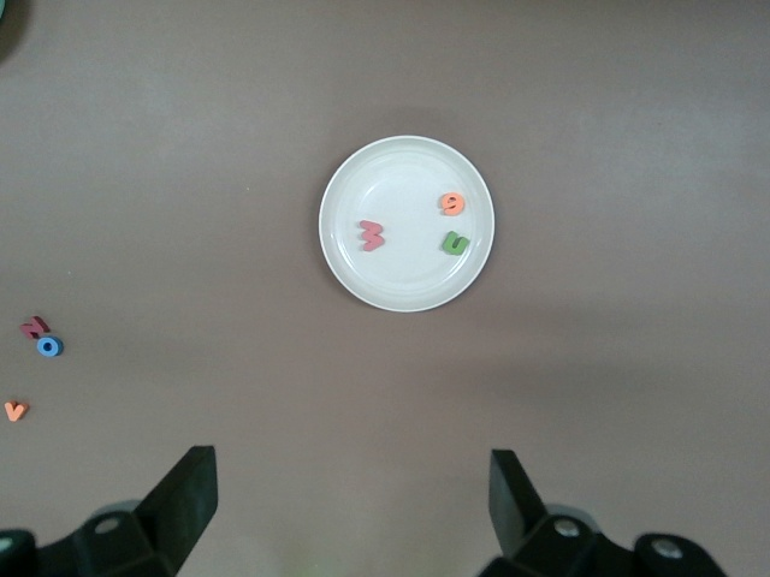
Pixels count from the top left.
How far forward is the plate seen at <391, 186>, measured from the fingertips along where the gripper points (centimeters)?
Approx. 39.0 centimeters
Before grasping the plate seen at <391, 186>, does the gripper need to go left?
No
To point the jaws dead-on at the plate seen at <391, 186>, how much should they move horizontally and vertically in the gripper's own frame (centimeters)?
Right 1.9 centimeters, up 13.5 centimeters
